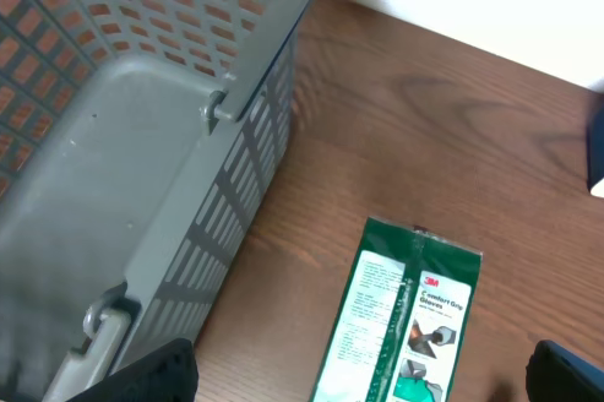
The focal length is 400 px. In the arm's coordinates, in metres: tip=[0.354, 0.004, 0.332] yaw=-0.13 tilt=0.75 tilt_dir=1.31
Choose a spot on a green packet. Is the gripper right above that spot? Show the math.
Green packet: pixel (382, 387)
Spot straight below the gripper: (319, 342)
Offset right in the image ~ 0.065 m
Offset up in the image ~ -0.045 m
Image right, in the arm's axes = (cos(yaw), sin(yaw)) = (cos(-0.13), sin(-0.13)) = (0.992, -0.130)
Image up, in the arm's axes = (-sin(yaw), cos(yaw)) = (0.130, 0.992)
Move = offset right * image right + offset up * image up = 0.065 * (0.992, -0.130) + (-0.045) * (0.130, 0.992) = (0.059, -0.053) m
Target = tip + move = (0.354, 0.004) + (0.059, -0.053) = (0.413, -0.049) m
Length of the move = sqrt(0.059**2 + (-0.053)**2) = 0.079 m
Lined up (within 0.02 m)? 0.079 >= 0.02, so no
